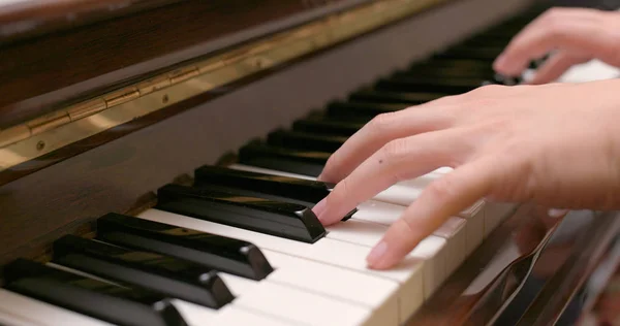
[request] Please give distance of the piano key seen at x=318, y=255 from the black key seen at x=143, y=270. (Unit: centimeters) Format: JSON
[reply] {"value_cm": 8}
